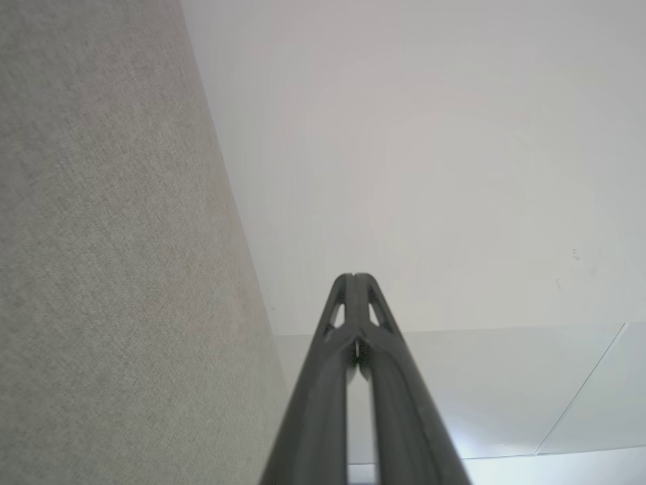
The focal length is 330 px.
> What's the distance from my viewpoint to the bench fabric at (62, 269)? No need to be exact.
Roughly 7 in from the viewpoint.
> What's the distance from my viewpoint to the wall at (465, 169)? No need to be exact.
Roughly 20 in from the viewpoint.
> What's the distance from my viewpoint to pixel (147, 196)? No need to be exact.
Roughly 9 in from the viewpoint.
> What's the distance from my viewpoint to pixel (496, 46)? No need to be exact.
Roughly 16 in from the viewpoint.
